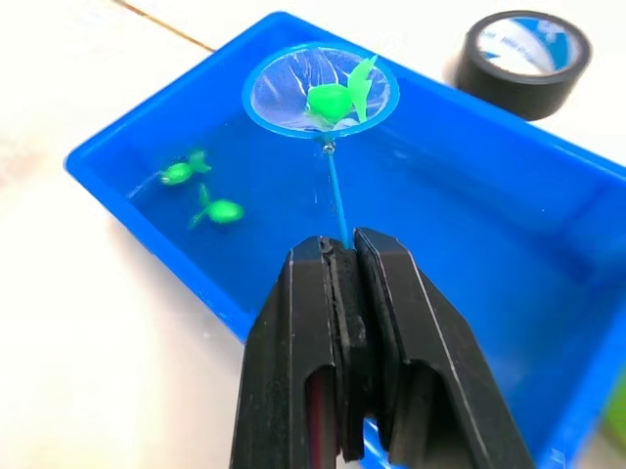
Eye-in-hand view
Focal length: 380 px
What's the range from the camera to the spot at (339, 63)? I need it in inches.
I'd say 7 in.
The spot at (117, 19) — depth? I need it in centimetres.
45 cm from the camera.
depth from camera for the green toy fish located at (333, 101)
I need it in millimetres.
I'd say 180 mm.
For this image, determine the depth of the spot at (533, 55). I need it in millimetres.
317 mm.
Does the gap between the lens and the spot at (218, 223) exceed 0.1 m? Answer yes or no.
Yes.
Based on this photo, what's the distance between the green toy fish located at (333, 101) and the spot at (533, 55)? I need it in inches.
It comes to 9 in.
